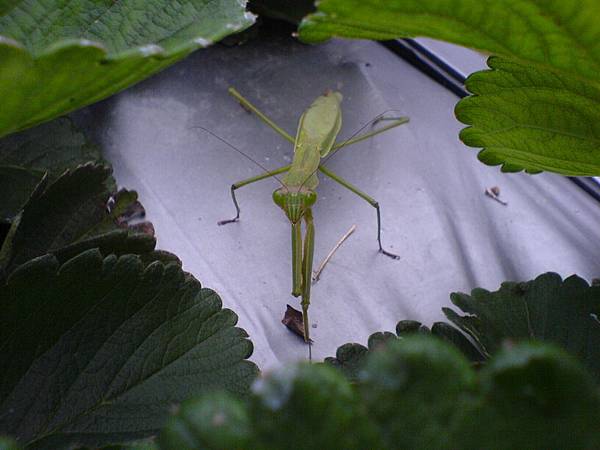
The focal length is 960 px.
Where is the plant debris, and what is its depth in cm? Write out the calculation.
Location: (331, 254)
Opposite edges: (312, 281), (354, 225)
Size in pixels = √((354 - 312)² + (281 - 225)²) = 70 px
True size ≈ 1.9 cm
Distance = focal length × true size / size in pixels = 960 × 1.9 / 70 = 26.1 cm
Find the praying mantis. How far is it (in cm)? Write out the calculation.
Location: (307, 181)
Opposite edges: (305, 341), (317, 97)
Size in pixels = √((317 - 305)² + (341 - 97)²) = 244 px
True size ≈ 7.1 cm
Distance = focal length × true size / size in pixels = 960 × 7.1 / 244 = 27.9 cm
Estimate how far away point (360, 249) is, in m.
0.260
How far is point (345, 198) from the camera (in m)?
0.275
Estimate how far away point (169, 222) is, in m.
0.260
